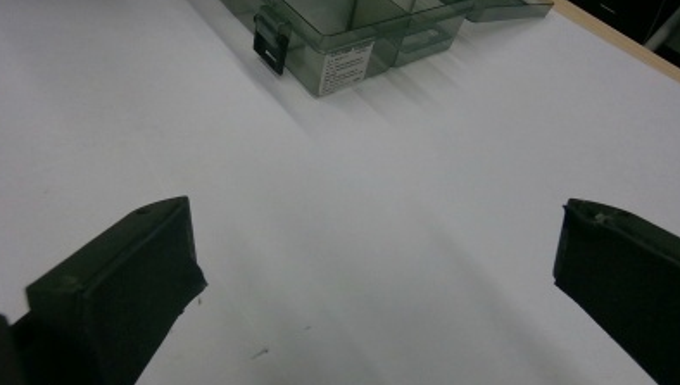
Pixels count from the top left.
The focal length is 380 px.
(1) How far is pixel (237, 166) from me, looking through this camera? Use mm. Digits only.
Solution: 183
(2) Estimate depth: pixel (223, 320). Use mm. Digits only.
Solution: 142
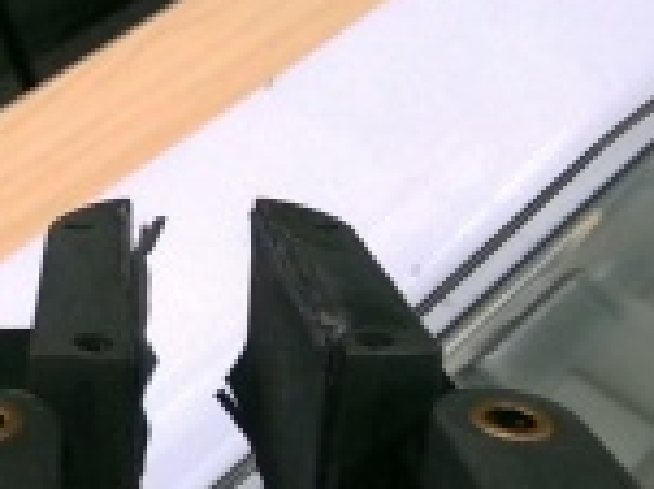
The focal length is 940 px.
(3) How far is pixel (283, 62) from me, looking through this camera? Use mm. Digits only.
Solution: 441
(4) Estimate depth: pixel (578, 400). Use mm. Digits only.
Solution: 298
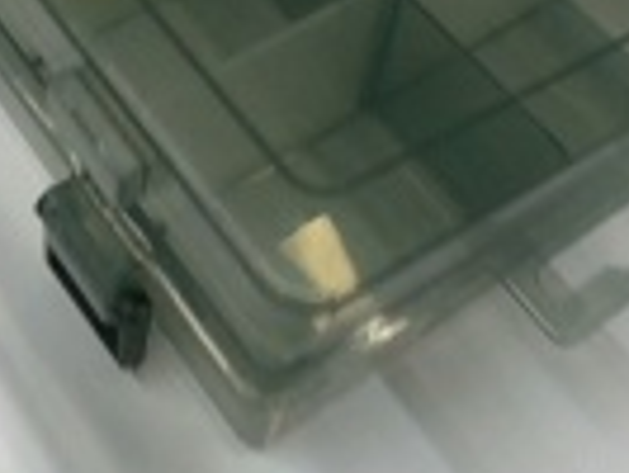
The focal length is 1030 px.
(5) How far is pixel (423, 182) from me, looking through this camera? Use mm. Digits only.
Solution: 207
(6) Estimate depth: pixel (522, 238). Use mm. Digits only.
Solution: 168
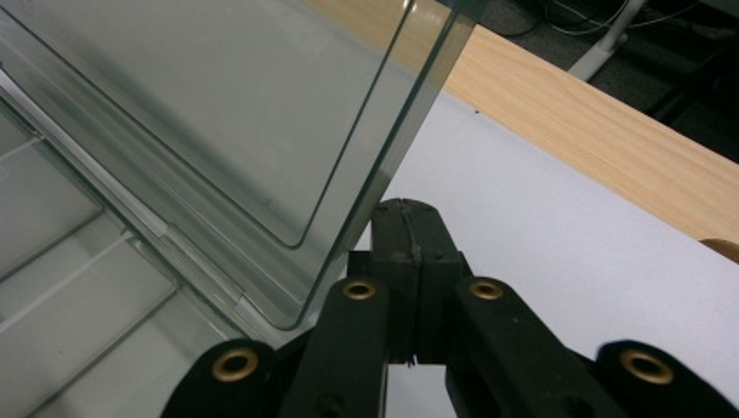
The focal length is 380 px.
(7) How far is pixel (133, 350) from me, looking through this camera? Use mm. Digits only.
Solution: 124
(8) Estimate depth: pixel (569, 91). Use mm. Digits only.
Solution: 242
